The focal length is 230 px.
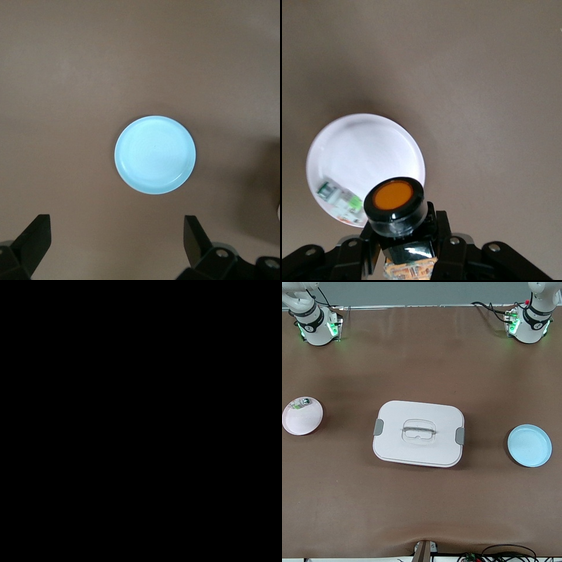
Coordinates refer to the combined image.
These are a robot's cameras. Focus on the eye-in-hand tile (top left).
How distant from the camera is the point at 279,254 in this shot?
576 millimetres

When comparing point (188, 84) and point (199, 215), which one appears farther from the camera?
point (199, 215)

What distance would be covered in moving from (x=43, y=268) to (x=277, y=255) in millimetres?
617

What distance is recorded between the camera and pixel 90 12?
0.492 m

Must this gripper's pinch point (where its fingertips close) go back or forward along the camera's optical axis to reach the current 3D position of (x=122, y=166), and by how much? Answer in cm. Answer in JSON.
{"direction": "forward", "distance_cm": 37.5}

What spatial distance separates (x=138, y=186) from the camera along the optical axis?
54.5cm

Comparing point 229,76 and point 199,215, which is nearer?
point 229,76

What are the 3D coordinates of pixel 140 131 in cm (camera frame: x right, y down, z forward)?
(0.2, -1.8, 52.7)

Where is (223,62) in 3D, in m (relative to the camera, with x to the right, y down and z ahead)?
(0.183, -0.169, 0.502)

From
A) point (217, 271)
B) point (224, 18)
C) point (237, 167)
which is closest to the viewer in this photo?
point (217, 271)

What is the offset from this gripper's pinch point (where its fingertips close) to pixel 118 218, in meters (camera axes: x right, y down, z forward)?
(-0.038, 0.137, 0.410)

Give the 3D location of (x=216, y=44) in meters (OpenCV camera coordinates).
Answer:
(0.166, -0.207, 0.497)

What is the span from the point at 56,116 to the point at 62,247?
1.145 feet

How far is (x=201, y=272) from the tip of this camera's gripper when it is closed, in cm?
8.7

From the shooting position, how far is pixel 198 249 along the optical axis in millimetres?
118

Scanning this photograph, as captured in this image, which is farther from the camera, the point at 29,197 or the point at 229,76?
the point at 29,197

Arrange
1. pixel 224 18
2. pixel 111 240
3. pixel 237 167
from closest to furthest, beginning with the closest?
pixel 224 18
pixel 237 167
pixel 111 240

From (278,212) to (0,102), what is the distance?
71.5 centimetres

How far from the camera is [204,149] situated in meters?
0.537

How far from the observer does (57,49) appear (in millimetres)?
507

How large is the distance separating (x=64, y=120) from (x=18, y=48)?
193 mm

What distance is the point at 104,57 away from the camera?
1.664 feet

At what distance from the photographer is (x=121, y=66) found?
51.0 centimetres

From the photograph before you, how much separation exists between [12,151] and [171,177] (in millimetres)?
398

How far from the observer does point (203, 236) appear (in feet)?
0.402

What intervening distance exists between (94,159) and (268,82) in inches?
17.12

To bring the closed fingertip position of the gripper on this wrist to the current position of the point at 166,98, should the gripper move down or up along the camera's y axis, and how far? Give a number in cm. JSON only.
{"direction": "up", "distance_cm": 15.8}
